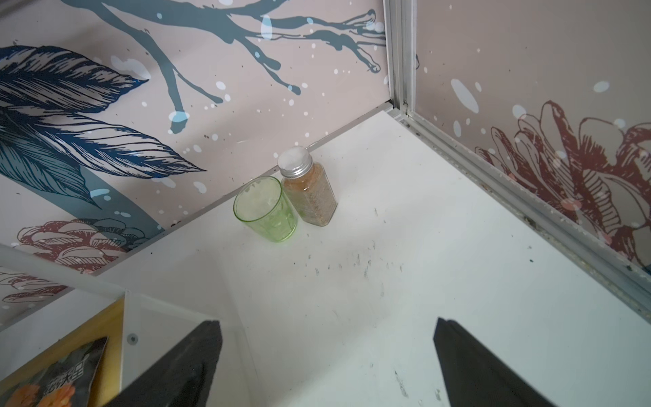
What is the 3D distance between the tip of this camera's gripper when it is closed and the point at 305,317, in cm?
21.4

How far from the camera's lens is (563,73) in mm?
251

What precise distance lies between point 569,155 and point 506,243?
13.2 cm

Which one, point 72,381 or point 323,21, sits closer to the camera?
point 72,381

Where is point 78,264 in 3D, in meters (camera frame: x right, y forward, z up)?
(-0.504, 0.464, -0.120)

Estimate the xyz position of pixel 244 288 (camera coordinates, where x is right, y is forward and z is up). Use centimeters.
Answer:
(-12.0, 33.6, -11.9)

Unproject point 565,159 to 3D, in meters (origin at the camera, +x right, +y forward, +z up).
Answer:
(0.304, 0.288, 0.050)

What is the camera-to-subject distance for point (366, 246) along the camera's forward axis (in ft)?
1.053

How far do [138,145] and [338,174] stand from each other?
354 millimetres

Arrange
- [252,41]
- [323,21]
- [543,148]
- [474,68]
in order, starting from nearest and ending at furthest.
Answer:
[543,148], [474,68], [252,41], [323,21]

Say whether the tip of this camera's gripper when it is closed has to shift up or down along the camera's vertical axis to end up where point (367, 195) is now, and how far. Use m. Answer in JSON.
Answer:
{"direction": "up", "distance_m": 0.060}

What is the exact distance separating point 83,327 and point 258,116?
1.210ft

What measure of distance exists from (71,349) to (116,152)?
1.039ft

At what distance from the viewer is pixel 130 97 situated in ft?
1.173

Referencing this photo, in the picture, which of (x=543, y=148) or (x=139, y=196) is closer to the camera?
(x=543, y=148)

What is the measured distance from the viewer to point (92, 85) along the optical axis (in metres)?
0.334

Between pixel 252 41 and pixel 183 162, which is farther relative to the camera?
pixel 183 162

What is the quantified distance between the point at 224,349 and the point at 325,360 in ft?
0.390

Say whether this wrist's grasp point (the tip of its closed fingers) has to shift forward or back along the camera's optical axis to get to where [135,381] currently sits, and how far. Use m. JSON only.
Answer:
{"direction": "back", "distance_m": 0.030}

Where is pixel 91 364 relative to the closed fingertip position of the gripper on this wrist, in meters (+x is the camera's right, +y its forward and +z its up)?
(-0.177, 0.076, -0.063)

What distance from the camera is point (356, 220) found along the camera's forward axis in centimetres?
34.8

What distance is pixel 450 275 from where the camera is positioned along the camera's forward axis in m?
0.272

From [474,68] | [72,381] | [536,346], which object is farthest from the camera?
[474,68]

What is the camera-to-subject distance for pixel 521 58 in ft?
0.915

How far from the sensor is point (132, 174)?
1.368 feet

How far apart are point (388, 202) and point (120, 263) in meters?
0.514

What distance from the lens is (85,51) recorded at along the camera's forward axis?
312 millimetres
